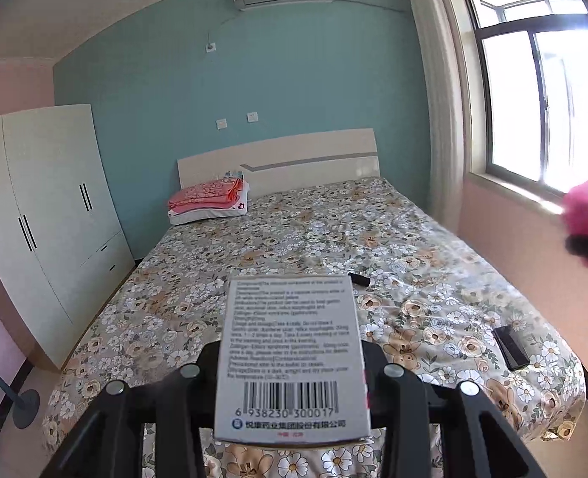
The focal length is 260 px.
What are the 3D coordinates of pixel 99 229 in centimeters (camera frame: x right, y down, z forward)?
(-189.2, -12.9, 202.6)

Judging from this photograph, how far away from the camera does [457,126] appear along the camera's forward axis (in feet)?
5.21

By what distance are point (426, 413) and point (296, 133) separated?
229.8 centimetres

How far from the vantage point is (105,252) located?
207.1 centimetres

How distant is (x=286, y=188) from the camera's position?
2.23 m

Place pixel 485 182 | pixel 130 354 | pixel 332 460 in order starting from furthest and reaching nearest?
pixel 485 182 → pixel 130 354 → pixel 332 460

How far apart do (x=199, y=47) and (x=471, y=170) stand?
8.307 feet

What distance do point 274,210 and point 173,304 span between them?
3.542 feet

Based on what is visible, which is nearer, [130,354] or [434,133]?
[130,354]

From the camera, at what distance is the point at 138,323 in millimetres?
882

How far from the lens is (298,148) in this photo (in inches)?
84.72

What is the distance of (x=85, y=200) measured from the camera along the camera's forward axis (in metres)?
1.83

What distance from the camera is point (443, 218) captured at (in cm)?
202.7

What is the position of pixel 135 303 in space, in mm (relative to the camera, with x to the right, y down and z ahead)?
(-747, 288, 1030)

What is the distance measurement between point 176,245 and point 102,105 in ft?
6.15

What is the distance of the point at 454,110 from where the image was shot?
1538 mm

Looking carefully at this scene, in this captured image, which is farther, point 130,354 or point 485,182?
point 485,182

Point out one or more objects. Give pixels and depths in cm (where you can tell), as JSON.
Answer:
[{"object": "window", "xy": [547, 94]}, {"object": "pink box", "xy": [587, 209]}, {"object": "white wardrobe", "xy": [46, 213]}, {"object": "white medicine box", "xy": [292, 349], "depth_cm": 7.0}, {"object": "black phone", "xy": [513, 347]}, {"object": "floral bear cover", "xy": [292, 239], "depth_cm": 138.3}]
